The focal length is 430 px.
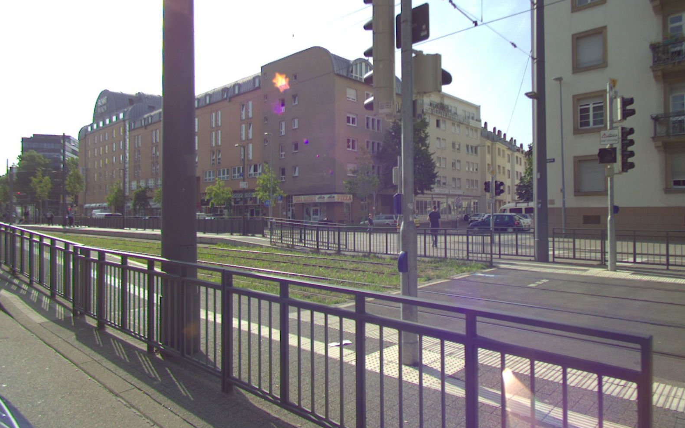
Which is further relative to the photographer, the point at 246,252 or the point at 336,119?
the point at 336,119

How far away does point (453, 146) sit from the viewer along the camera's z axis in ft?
220

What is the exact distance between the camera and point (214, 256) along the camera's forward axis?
15359mm

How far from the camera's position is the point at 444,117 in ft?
211

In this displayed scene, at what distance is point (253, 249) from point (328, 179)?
2907cm

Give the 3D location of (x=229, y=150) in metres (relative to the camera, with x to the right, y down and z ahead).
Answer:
(-15.77, -8.68, 60.95)

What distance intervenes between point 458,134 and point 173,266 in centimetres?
6141

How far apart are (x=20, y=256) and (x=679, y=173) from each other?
2435 cm

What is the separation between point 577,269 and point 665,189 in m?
13.3

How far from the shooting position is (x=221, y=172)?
206 feet

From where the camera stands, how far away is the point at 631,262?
38.6ft

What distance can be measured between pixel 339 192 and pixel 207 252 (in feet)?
96.6

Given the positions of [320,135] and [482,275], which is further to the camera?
[320,135]

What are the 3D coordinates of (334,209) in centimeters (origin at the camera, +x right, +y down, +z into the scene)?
(-85, -45, 4784)

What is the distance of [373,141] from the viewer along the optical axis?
50561mm

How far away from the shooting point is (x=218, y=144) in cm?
6620

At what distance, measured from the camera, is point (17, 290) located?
7810 mm

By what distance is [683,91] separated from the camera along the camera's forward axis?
19.3 m

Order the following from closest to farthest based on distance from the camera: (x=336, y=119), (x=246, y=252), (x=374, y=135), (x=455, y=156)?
(x=246, y=252) < (x=336, y=119) < (x=374, y=135) < (x=455, y=156)

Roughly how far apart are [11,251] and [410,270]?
880 centimetres

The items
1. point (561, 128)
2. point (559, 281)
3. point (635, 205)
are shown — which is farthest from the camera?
point (561, 128)

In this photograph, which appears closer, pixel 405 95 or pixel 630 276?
pixel 405 95

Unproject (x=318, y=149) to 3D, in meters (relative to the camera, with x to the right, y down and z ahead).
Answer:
(-2.63, -6.83, 47.39)
